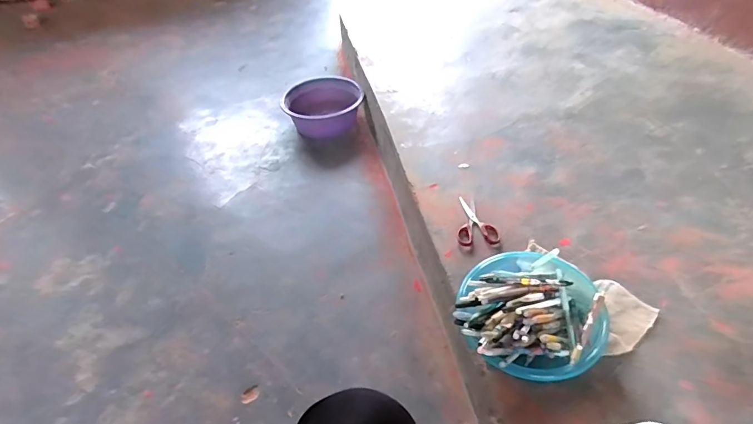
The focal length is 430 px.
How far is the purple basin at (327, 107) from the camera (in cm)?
150.4
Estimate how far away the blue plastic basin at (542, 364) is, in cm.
70.4
